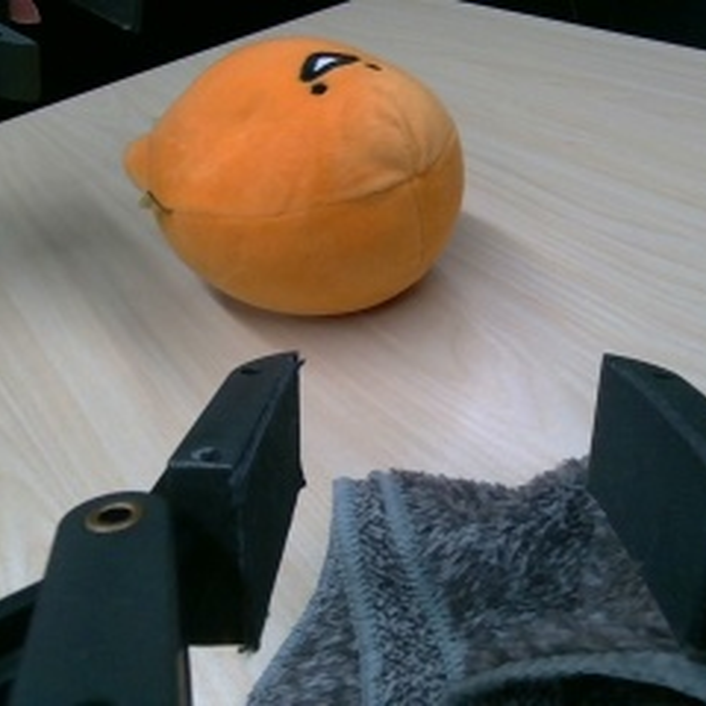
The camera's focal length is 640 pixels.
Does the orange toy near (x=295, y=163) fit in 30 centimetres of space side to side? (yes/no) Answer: Yes
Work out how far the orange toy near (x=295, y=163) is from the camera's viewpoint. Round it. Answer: 23 centimetres
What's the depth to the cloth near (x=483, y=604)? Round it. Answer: 15 centimetres
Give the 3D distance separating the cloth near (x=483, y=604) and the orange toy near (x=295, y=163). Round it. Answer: 16 centimetres
